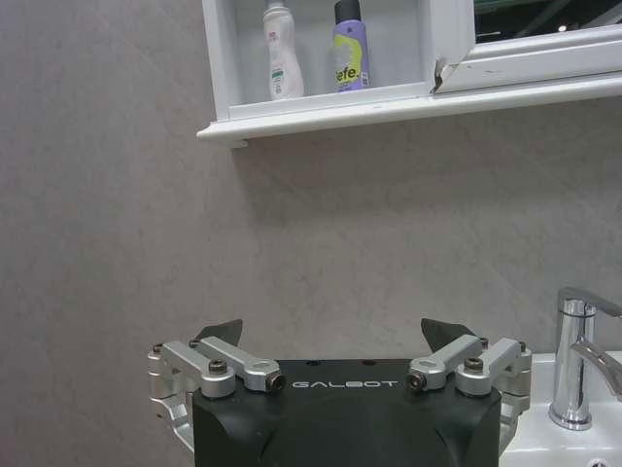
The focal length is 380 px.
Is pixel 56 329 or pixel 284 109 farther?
pixel 56 329

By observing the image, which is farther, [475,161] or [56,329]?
[56,329]

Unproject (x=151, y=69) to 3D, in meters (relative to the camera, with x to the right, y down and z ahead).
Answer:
(-0.255, -0.268, 0.599)

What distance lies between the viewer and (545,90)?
42.8 cm

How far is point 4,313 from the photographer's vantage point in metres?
0.700

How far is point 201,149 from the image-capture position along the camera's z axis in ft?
1.992

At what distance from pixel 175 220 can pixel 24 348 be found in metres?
0.398

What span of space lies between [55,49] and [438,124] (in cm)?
62.0

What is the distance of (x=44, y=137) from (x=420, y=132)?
618mm

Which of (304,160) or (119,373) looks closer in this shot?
(304,160)

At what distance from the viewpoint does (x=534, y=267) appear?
0.575 meters

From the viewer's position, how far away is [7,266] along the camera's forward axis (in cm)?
68.4

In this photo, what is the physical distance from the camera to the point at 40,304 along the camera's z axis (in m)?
0.687

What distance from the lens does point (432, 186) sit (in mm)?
573

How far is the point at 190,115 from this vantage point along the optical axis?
0.602m

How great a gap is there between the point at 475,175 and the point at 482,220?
68mm

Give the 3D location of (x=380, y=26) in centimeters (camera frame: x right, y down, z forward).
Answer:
(9.9, -30.8, 55.0)

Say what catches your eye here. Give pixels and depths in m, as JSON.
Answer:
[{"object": "white bottle", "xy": [280, 53], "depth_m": 0.499}]
